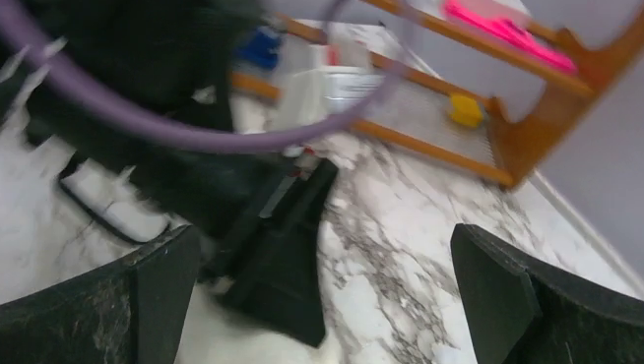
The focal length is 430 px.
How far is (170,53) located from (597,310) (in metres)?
0.167

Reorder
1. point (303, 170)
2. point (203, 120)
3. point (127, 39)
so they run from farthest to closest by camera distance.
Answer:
point (303, 170)
point (203, 120)
point (127, 39)

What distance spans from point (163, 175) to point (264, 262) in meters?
0.066

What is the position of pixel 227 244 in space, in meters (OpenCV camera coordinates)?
(-0.046, 0.031, 0.212)

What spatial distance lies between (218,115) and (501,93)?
1.773ft

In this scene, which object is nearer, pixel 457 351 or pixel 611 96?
pixel 457 351

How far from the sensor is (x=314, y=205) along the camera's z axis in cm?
23.8

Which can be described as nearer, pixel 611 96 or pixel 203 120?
pixel 203 120

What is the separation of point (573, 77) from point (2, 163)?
0.510 meters

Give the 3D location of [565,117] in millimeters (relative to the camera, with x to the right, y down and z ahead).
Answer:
(264, -70, 446)

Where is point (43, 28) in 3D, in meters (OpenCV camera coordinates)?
(-0.110, -0.061, 0.173)

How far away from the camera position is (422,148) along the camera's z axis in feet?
1.627

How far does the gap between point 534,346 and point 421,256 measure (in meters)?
0.330

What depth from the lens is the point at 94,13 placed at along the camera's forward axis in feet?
0.548

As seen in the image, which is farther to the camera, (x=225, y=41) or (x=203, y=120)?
(x=203, y=120)

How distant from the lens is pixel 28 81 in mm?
172

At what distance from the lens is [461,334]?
36.5 centimetres

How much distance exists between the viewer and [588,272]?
500mm

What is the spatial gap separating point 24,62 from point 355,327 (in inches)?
10.56

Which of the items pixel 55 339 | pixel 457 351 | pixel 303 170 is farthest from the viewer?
pixel 457 351

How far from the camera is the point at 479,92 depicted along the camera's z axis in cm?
65.9

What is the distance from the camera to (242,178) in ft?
0.715

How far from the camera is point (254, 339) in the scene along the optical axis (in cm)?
25.4
